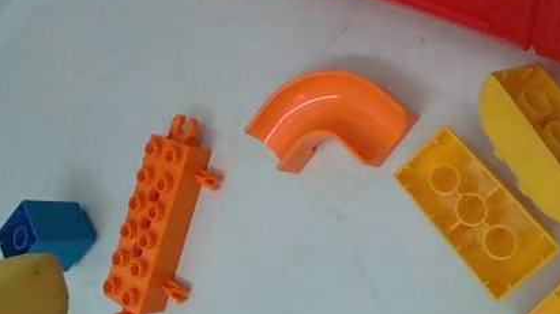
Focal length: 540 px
If I poke the left side of the yellow half-round @ (557, 139), as seen in the image, does it move closer to the orange arch @ (333, 117)?
[A] yes
[B] no
B
In 'from the camera, the yellow half-round @ (557, 139) is on the ___ of the orange arch @ (333, 117)', which option is correct, left or right?
[A] left
[B] right
B
